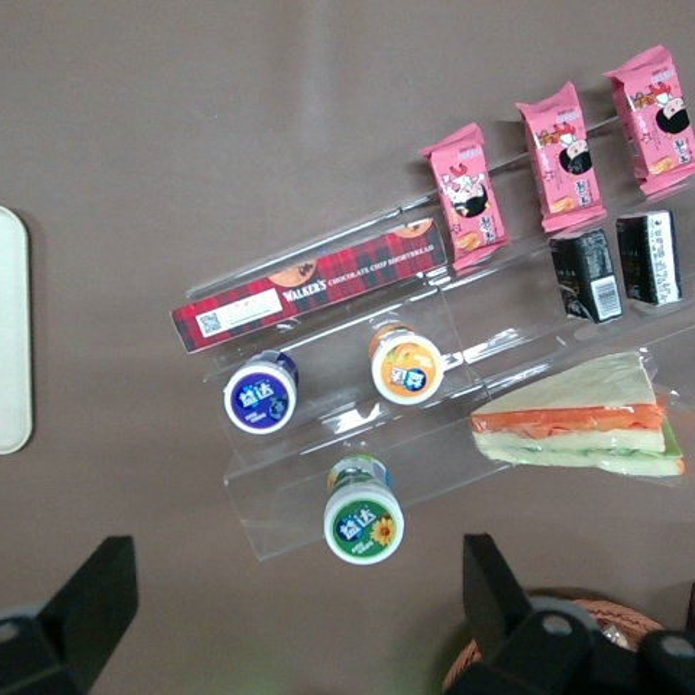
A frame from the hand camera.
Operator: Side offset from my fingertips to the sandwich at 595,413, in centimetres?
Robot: Right 18.1 centimetres
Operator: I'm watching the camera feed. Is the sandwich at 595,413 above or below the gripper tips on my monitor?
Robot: Above
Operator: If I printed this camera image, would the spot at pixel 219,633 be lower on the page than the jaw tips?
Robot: Yes
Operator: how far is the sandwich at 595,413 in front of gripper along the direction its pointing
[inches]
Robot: 8.6 inches
